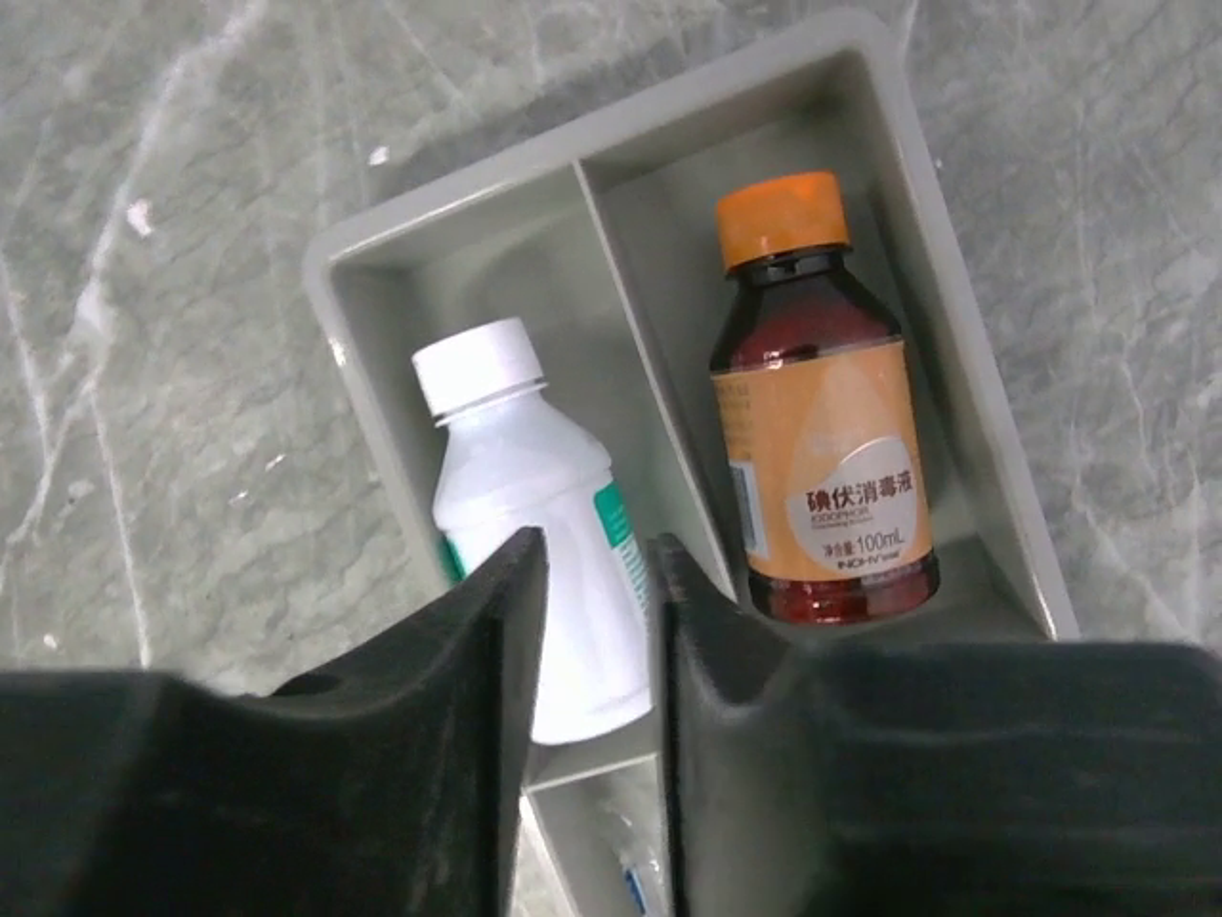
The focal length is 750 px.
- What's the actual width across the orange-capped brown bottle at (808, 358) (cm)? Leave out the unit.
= 4
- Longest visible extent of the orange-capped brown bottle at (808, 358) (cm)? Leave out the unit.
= 10
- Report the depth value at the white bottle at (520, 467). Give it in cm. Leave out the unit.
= 17
